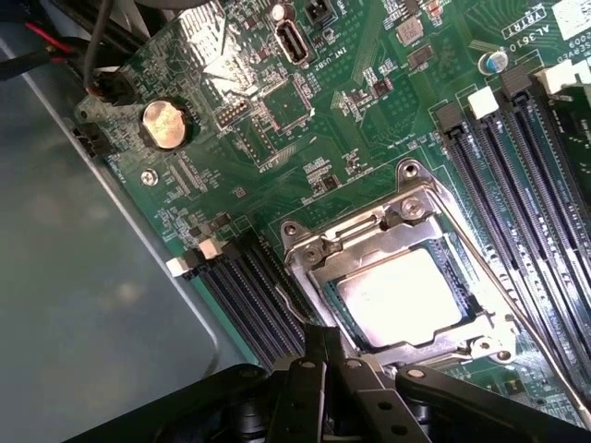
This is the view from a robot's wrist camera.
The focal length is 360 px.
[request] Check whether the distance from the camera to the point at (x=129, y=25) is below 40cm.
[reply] Yep
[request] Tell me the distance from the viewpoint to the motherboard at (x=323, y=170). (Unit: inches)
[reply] Around 5.9in
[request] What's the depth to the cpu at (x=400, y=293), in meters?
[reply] Around 0.154m
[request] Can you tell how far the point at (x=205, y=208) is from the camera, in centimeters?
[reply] Around 17.0cm
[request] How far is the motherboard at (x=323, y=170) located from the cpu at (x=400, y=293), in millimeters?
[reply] Around 61mm
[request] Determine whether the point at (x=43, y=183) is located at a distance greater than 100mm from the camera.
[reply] Yep
